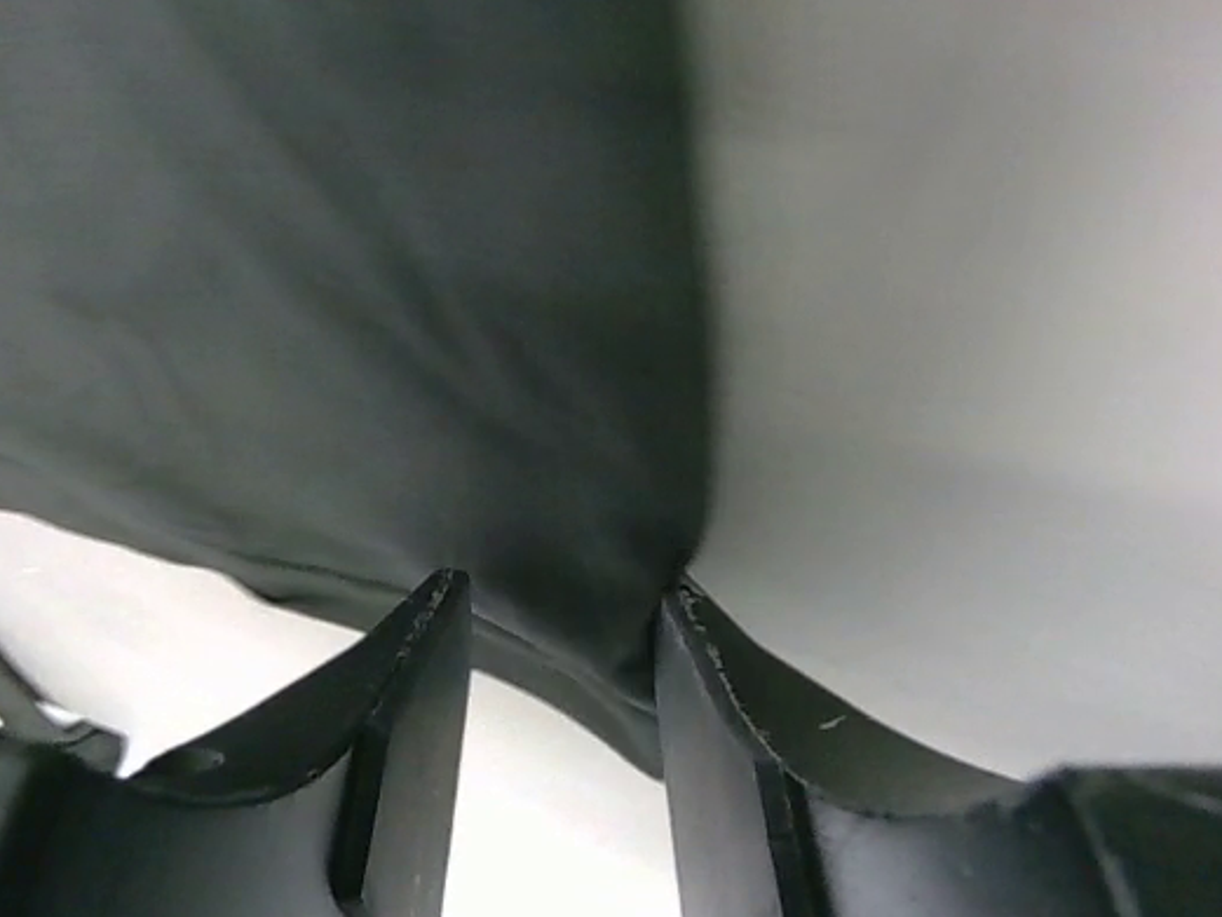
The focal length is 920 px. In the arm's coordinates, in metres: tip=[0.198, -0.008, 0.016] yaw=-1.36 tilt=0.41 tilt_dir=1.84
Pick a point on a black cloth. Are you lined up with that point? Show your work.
Black cloth: pixel (247, 242)
Going straight down, the gripper lands at: (560, 589)
Offset right in the image ≈ -0.047 m
Offset up in the image ≈ 0.053 m
Image right, in the arm's axes = (cos(yaw), sin(yaw)) = (cos(-1.36), sin(-1.36)) = (0.209, -0.978)
Image up, in the arm's axes = (-sin(yaw), cos(yaw)) = (0.978, 0.209)
Move = offset right × image right + offset up × image up = -0.047 × (0.209, -0.978) + 0.053 × (0.978, 0.209) = (0.042, 0.057) m
New position = tip + move = (0.198, -0.008) + (0.042, 0.057) = (0.240, 0.049) m
Distance to move = √(0.042² + 0.057²) = 0.071 m
Lined up (within 0.02 m)? 0.071 ≥ 0.02, so no
